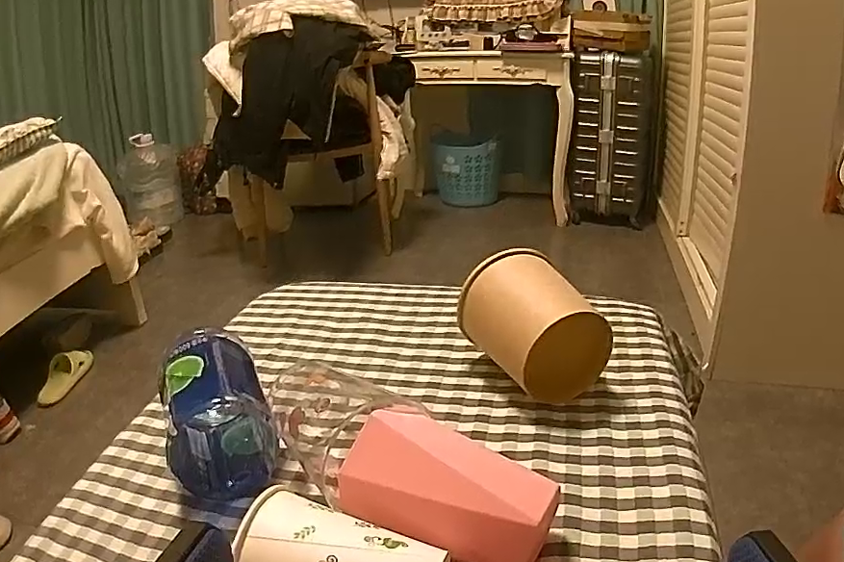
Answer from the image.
Which side of the image would the brown paper cup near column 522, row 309 move toward on its way to the blue bottle, the left or the right? left
To drag the brown paper cup across to the blue bottle, does it go up or down in the image? down
width of the brown paper cup less than 1 inch? Return a boolean. False
